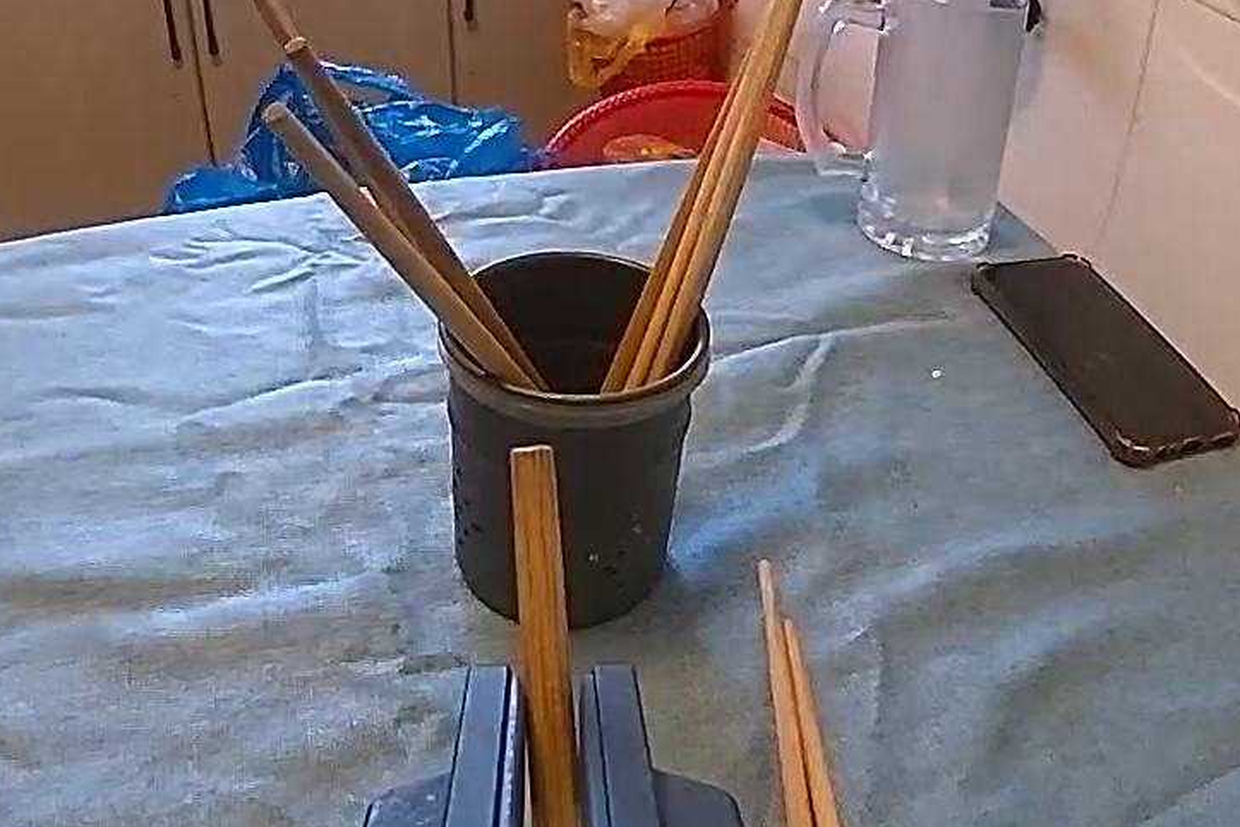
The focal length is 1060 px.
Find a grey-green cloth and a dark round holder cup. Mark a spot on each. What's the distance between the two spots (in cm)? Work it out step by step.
Grey-green cloth: at (79, 616), depth ~ 35.1 cm
Dark round holder cup: at (565, 307), depth ~ 35.0 cm
Difference in the image plane ~ 20.6 cm
Depth difference = 35.1 - 35.0 = 0.1 cm
Distance = sqrt(difference in the image plane**2 + depth difference**2) = sqrt(20.6**2 + 0.1**2) = 20.6 cm
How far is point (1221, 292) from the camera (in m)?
0.584
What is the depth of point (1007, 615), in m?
0.354
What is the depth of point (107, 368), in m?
0.476
